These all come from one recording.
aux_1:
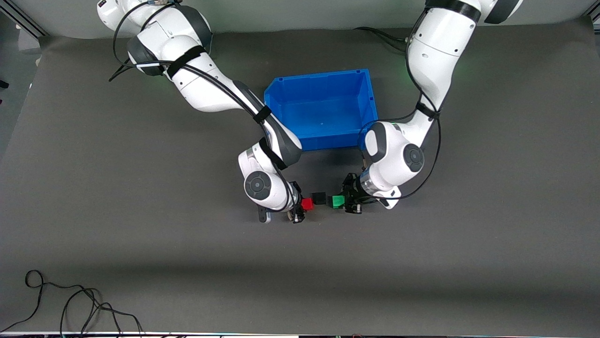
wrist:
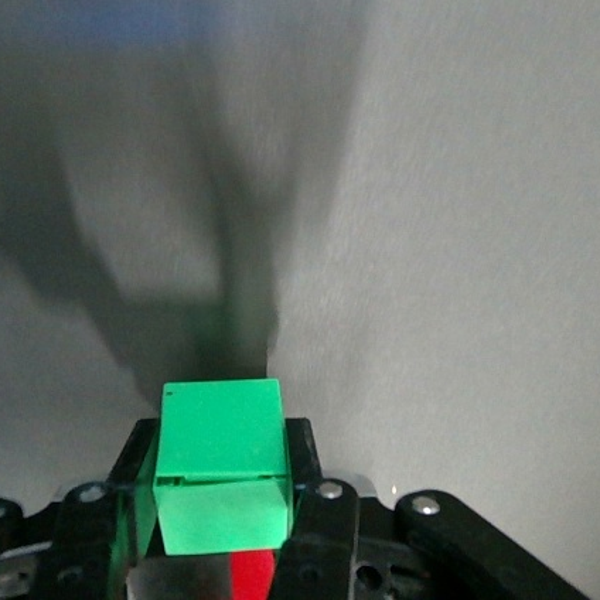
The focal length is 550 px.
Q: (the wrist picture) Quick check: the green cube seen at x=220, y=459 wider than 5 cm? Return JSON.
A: {"value": false}
